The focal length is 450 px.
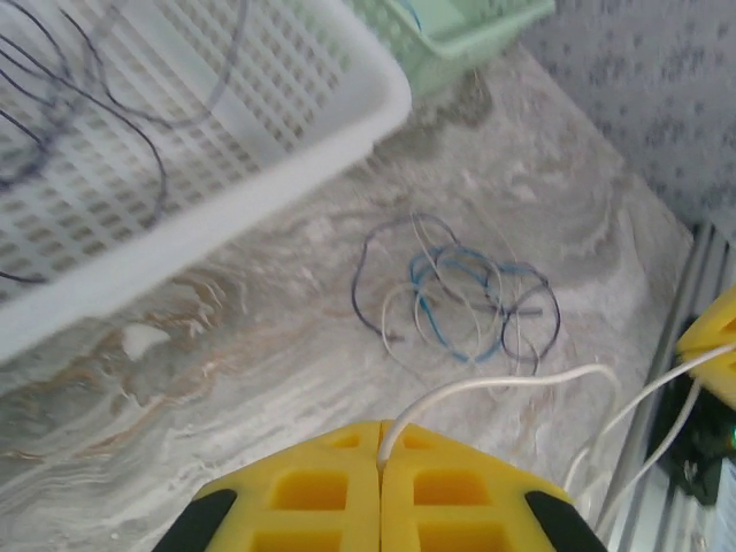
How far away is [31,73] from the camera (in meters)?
0.26

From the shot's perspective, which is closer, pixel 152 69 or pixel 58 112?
pixel 58 112

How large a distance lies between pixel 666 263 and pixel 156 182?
53.5cm

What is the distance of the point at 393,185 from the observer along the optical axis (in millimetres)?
366

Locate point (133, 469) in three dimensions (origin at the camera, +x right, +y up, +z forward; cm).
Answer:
(-11.1, -9.0, 20.8)

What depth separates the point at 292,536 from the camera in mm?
59

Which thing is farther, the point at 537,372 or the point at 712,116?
the point at 712,116

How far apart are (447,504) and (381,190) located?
0.30m

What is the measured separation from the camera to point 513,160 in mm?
462

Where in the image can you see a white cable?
(495, 382)

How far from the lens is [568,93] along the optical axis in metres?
0.65

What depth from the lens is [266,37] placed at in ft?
0.91

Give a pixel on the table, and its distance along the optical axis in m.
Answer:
(173, 380), 0.231 m

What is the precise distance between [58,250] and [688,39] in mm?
683

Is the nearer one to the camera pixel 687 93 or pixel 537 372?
pixel 537 372

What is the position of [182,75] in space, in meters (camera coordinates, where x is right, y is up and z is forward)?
(-0.131, 0.138, 0.307)

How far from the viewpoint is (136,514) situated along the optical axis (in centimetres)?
20.1

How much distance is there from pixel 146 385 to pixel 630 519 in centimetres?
34.8

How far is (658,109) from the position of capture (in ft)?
1.95
